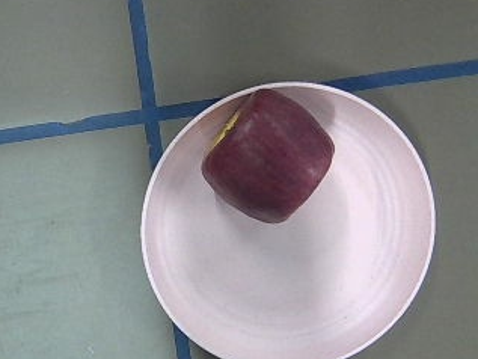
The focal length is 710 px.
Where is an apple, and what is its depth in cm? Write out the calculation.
Position in the image: (266, 153)
Endpoints: (233, 206), (305, 109)
Apparent size = √((305 - 233)² + (206 - 109)²) = 121 px
True size ≈ 7.2 cm
Distance = focal length · true size / apparent size = 710 · 7.2 / 121 = 42.2 cm
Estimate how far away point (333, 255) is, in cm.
49.4
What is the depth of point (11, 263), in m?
0.496
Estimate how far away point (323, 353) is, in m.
0.488
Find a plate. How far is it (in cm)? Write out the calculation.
Position in the image: (309, 296)
Endpoints: (142, 227), (435, 227)
Apparent size = 435 - 142 = 293 px
True size ≈ 19.5 cm
Distance = focal length · true size / apparent size = 710 · 19.5 / 293 = 47.3 cm
